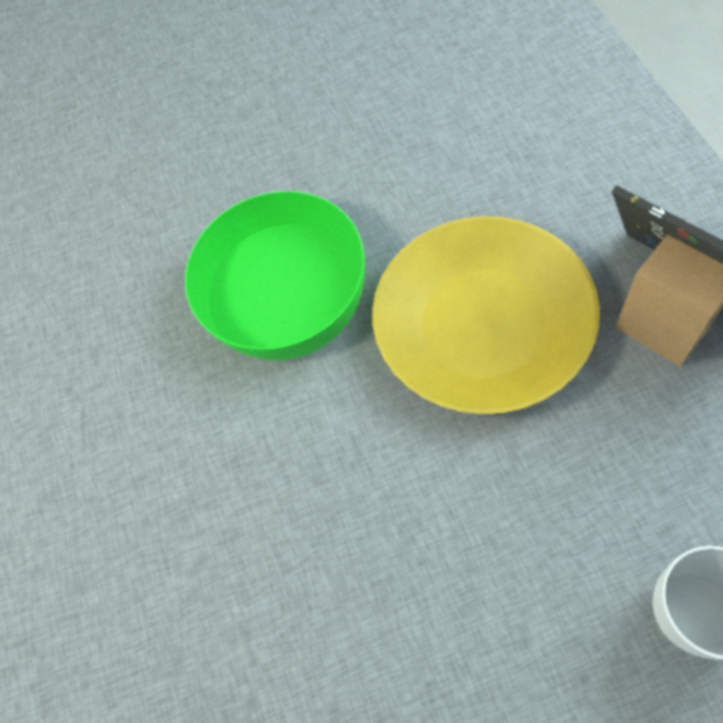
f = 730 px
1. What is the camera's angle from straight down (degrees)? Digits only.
26
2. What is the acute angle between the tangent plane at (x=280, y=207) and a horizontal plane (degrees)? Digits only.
80
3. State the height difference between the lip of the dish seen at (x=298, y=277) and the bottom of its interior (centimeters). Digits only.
3.6
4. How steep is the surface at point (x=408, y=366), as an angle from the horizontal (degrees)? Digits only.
36
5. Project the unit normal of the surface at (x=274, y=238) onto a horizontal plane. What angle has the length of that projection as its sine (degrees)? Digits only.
0
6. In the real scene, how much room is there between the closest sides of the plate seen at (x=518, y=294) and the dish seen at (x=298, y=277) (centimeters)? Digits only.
1.2
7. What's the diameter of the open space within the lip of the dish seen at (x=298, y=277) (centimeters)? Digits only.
14.2
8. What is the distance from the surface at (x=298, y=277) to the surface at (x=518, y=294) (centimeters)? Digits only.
18.0
